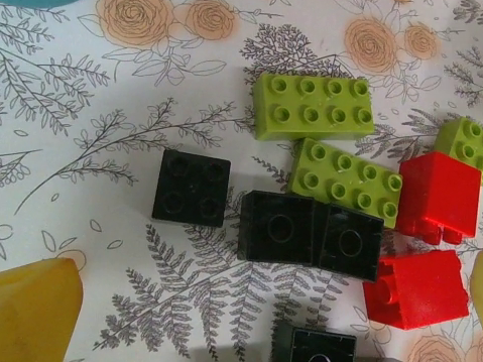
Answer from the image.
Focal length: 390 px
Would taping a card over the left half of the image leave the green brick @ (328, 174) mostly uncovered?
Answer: yes
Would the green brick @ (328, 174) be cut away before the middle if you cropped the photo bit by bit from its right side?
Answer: yes
